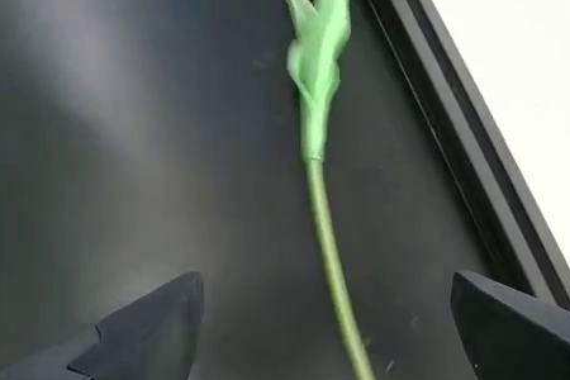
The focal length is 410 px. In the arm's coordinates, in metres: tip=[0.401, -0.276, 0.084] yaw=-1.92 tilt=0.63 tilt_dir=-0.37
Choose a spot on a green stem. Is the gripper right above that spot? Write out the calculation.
Green stem: at (354, 342)
Going straight down, the gripper lands at: (320, 311)
Gap right in the image: about 0.014 m
Gap up in the image: about -0.013 m
Image right, in the arm's axes = (cos(yaw), sin(yaw)) = (cos(-1.92), sin(-1.92)) = (-0.342, -0.940)
Image up, in the arm's axes = (-sin(yaw), cos(yaw)) = (0.940, -0.342)
Move = gap right * image right + gap up * image up = 0.014 * (-0.342, -0.940) + (-0.013) * (0.940, -0.342) = (-0.017, -0.009) m
New position = tip + move = (0.401, -0.276) + (-0.017, -0.009) = (0.384, -0.285) m
Distance to move = sqrt((-0.017)^2 + (-0.009)^2) = 0.019 m
Lined up (within 0.02 m)? 0.019 < 0.02, so yes
